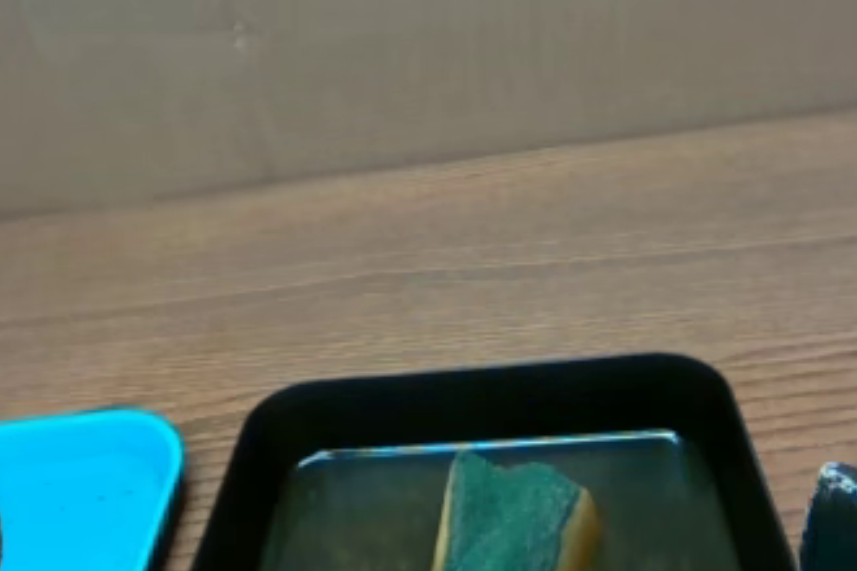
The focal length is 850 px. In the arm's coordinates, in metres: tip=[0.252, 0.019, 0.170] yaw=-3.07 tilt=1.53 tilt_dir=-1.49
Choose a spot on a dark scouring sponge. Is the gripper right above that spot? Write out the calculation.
Dark scouring sponge: pixel (520, 517)
Going straight down, the gripper lands: below the picture
Gap right in the picture ≈ 0.014 m
Gap up in the picture ≈ 0.135 m
Picture right, in the arm's axes = (cos(yaw), sin(yaw)) = (cos(-3.07), sin(-3.07)) = (-0.997, -0.072)
Picture up, in the arm's axes = (-sin(yaw), cos(yaw)) = (0.072, -0.997)
Move = gap right × picture right + gap up × picture up = 0.014 × (-0.997, -0.072) + 0.135 × (0.072, -0.997) = (-0.004, -0.136) m
Goal = tip + move = (0.252, 0.019) + (-0.004, -0.136) = (0.248, -0.117) m
Distance to move = √((-0.004)² + (-0.136)²) = 0.136 m
Lined up (within 0.02 m)? 0.136 ≥ 0.02, so no
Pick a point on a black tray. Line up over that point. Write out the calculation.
Black tray: pixel (312, 561)
Going straight down, the gripper lands: below the picture
Gap right in the picture ≈ -0.065 m
Gap up in the picture ≈ 0.151 m
Picture right, in the arm's axes = (cos(yaw), sin(yaw)) = (cos(-3.07), sin(-3.07)) = (-0.997, -0.072)
Picture up, in the arm's axes = (-sin(yaw), cos(yaw)) = (0.072, -0.997)
Move = gap right × picture right + gap up × picture up = -0.065 × (-0.997, -0.072) + 0.151 × (0.072, -0.997) = (0.076, -0.146) m
Goal = tip + move = (0.252, 0.019) + (0.076, -0.146) = (0.328, -0.127) m
Distance to move = √(0.076² + (-0.146)²) = 0.165 m
Lined up before moving (within 0.02 m)? 0.165 ≥ 0.02, so no
